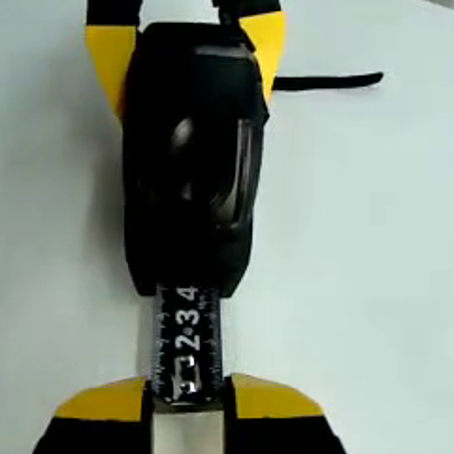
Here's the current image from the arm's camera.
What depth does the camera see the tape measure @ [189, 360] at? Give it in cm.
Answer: Roughly 12.0 centimetres.
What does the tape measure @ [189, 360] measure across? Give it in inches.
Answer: Roughly 0.9 inches.
